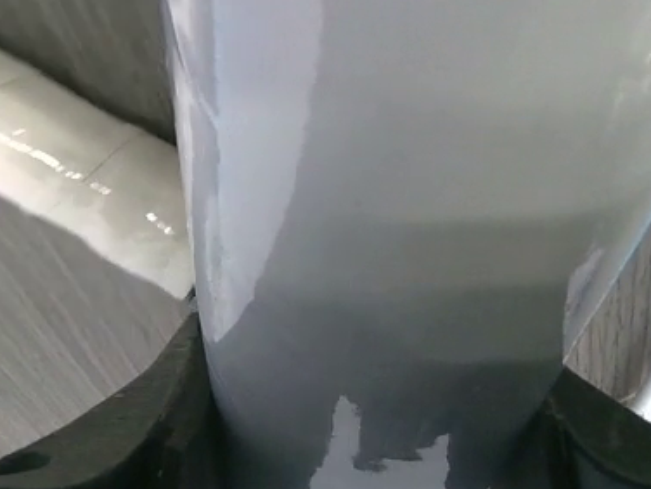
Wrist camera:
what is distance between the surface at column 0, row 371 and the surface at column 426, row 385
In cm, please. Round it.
Best guess: 20cm.

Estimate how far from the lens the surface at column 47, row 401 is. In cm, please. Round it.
25cm or so.

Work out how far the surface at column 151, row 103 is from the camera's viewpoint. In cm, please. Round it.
Maybe 15cm.

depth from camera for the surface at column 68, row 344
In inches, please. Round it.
Its depth is about 9in.

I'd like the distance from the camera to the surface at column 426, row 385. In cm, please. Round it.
That's 8cm.

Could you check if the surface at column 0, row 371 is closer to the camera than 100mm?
no

